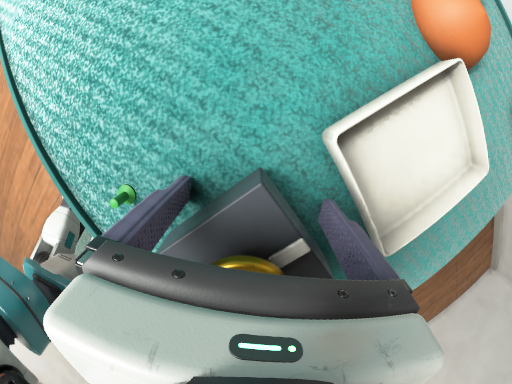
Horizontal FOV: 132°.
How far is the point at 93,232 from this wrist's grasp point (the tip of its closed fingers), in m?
0.202

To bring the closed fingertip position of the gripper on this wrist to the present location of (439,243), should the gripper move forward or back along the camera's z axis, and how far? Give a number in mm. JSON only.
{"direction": "forward", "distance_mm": 21}

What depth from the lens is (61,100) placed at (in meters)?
0.171

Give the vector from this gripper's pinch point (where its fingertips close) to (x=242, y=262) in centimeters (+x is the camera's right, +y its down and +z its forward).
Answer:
(-1.0, 4.0, -6.5)

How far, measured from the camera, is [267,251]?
0.558 ft

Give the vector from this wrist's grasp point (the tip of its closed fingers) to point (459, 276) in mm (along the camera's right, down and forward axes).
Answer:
(1972, 812, 1178)

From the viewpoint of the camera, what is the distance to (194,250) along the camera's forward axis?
0.171m

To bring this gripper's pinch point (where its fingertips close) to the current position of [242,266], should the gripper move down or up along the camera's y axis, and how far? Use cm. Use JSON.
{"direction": "down", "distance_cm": 4.3}

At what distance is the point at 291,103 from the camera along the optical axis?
179 mm

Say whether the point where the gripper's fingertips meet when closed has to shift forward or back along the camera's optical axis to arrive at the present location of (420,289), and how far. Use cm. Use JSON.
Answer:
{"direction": "forward", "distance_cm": 118.8}

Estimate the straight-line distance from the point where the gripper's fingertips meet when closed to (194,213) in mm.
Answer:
64

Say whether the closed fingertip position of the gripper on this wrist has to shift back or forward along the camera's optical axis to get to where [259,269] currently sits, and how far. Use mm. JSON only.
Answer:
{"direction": "back", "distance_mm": 66}

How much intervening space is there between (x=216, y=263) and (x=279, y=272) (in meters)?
0.045

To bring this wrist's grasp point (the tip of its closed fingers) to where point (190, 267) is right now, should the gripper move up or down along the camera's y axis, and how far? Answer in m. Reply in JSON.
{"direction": "down", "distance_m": 0.020}

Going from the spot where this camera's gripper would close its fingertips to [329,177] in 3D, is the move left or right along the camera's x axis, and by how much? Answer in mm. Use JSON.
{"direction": "right", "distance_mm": 69}

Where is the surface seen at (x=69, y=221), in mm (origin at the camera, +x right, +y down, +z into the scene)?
(-684, 108, 605)

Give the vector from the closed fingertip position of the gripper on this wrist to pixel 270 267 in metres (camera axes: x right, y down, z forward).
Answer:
(0.009, 0.045, -0.062)

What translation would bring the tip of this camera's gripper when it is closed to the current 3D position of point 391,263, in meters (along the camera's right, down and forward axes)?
(0.173, 0.085, 0.029)
